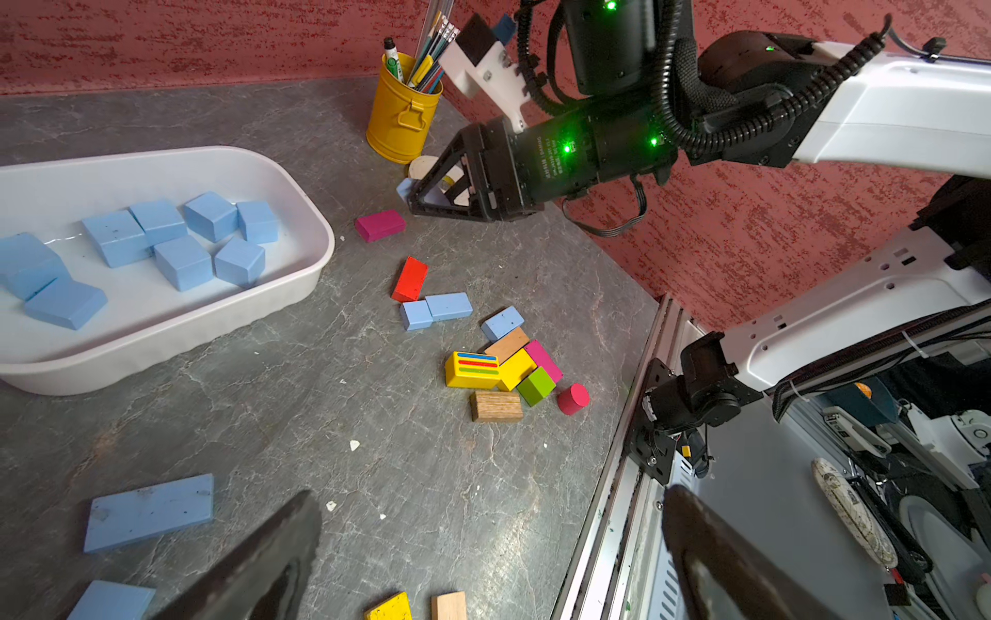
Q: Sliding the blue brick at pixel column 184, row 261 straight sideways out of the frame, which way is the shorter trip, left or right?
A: left
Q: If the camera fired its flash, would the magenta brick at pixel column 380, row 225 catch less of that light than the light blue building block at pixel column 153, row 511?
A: yes
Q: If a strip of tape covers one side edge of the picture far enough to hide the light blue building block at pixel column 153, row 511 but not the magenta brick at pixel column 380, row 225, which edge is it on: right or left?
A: left
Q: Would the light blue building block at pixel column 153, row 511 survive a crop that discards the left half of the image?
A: no
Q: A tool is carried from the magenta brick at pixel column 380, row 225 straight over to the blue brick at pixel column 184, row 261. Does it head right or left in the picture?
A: left
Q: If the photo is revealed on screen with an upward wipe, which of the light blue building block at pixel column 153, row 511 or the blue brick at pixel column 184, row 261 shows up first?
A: the light blue building block
